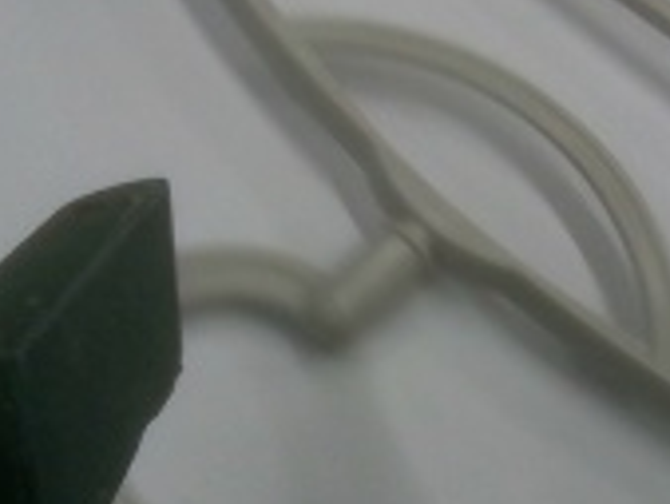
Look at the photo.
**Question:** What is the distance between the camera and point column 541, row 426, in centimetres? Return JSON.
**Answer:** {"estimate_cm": 17.5}

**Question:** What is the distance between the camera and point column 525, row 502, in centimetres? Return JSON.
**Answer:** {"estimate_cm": 16.7}

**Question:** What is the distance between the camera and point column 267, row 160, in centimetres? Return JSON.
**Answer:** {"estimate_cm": 19.7}

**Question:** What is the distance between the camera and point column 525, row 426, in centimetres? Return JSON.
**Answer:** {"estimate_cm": 17.4}

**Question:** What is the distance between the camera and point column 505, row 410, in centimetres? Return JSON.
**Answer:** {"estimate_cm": 17.6}

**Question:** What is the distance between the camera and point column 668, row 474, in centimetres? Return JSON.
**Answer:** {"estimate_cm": 17.3}

